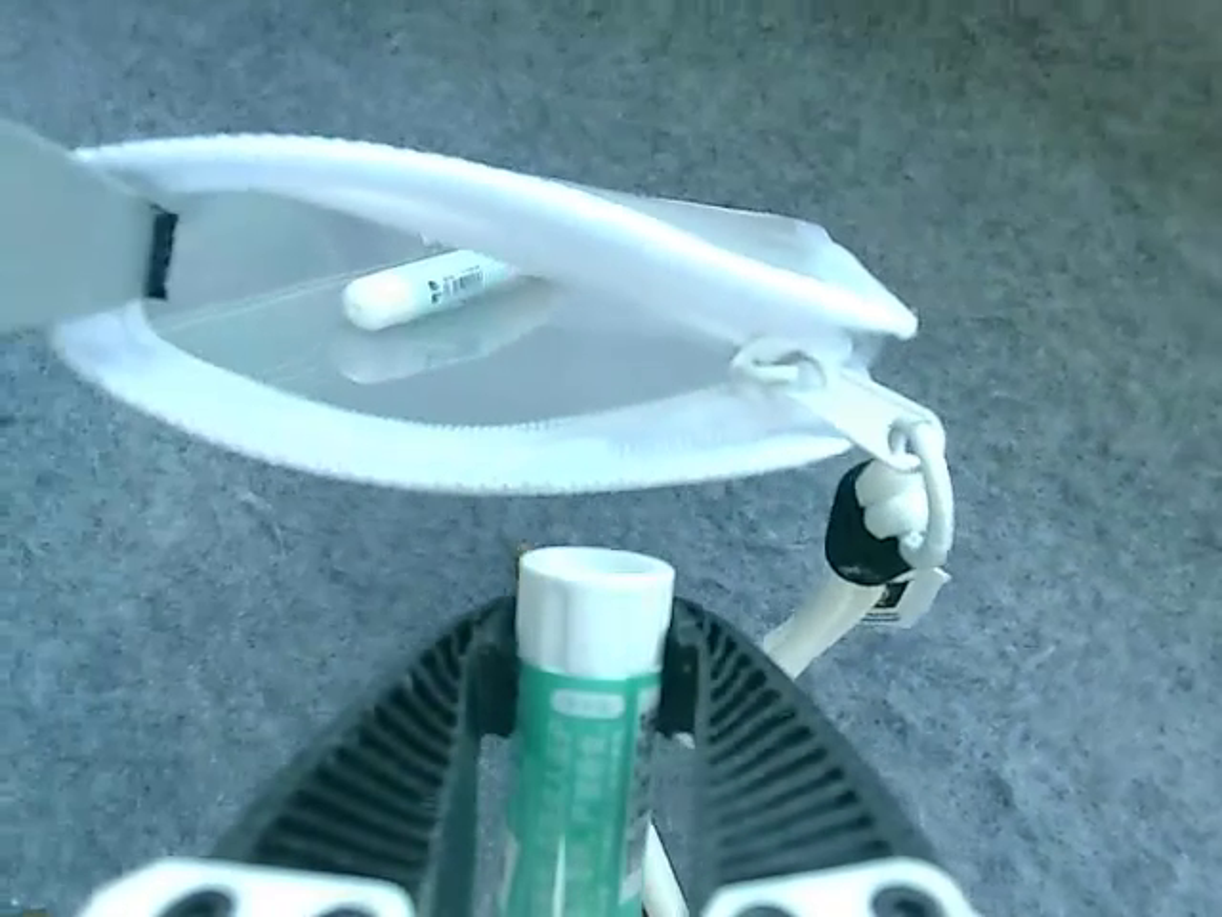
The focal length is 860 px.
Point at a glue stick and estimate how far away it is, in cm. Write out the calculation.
Position in the image: (592, 602)
Opposite edges: (517, 730), (652, 738)
Size in the image = sqrt((652 - 517)^2 + (738 - 730)^2) = 135 px
Actual size ≈ 1.7 cm
Distance from the camera = focal length * actual size / size in the image = 860 * 1.7 / 135 = 10.8 cm
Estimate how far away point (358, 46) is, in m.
0.359
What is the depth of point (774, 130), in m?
0.329
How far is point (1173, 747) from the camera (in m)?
0.240
